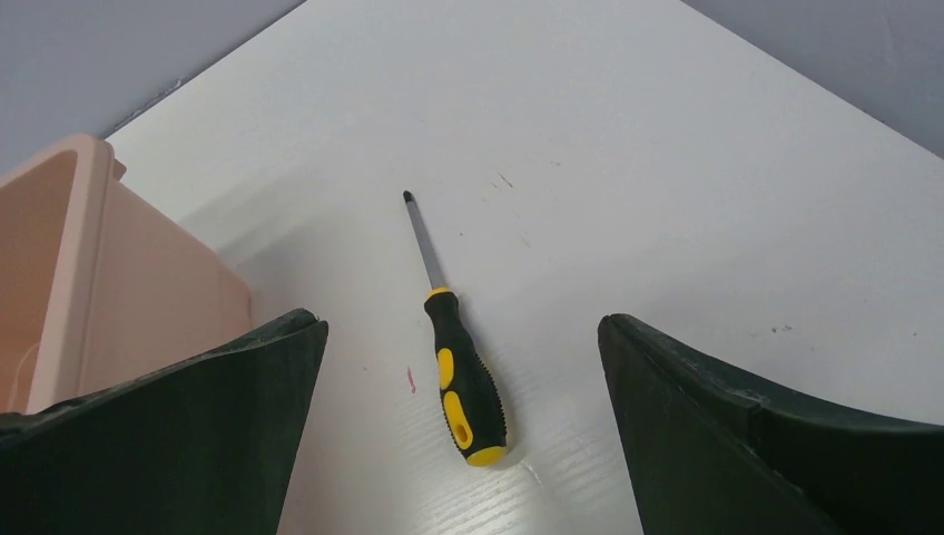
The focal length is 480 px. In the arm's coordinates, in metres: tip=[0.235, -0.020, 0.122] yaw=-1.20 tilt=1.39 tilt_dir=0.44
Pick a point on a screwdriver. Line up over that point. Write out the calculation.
Screwdriver: pixel (460, 362)
Spot straight below the gripper: (540, 403)
Error right in the image ≈ -0.034 m
Error up in the image ≈ 0.017 m
Image right, in the arm's axes = (cos(yaw), sin(yaw)) = (cos(-1.20), sin(-1.20)) = (0.362, -0.932)
Image up, in the arm's axes = (-sin(yaw), cos(yaw)) = (0.932, 0.362)
Move = error right · image right + error up · image up = -0.034 · (0.362, -0.932) + 0.017 · (0.932, 0.362) = (0.004, 0.038) m
New position = tip + move = (0.235, -0.020) + (0.004, 0.038) = (0.239, 0.018) m
Distance to move = √(0.004² + 0.038²) = 0.038 m
Lined up already (within 0.02 m)? 0.038 ≥ 0.02, so no
